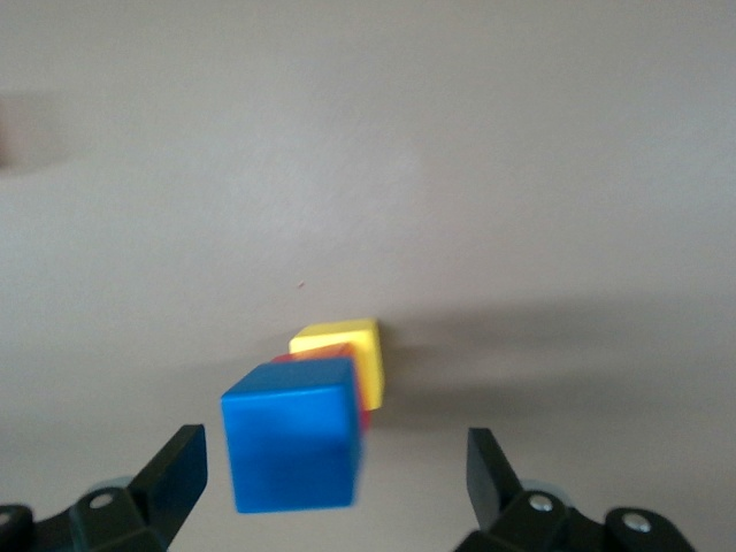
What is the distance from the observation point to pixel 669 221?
29.7 cm

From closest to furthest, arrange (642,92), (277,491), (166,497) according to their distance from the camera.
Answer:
1. (166,497)
2. (277,491)
3. (642,92)

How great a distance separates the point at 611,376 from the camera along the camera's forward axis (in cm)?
30.7

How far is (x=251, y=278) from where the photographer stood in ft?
1.05

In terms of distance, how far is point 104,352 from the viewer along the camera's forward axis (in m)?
0.33

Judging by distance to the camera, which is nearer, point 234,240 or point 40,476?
point 234,240

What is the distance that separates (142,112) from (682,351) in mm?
414

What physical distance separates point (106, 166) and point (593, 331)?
36.6 cm

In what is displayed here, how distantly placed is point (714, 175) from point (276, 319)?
31.3 cm

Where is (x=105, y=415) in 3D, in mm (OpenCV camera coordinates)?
(-201, 104, 334)

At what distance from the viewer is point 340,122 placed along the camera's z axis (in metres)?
0.31

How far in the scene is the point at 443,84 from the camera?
0.987ft

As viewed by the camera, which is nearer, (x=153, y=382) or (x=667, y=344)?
(x=667, y=344)

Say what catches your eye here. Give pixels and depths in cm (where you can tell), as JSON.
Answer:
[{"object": "red cube", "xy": [363, 412]}, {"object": "blue cube", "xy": [290, 447], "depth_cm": 15.9}]

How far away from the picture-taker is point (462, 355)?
0.31 meters

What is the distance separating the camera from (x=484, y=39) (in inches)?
11.69

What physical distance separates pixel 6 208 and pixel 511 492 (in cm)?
38.9

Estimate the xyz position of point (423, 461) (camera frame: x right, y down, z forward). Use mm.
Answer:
(38, 133, 320)
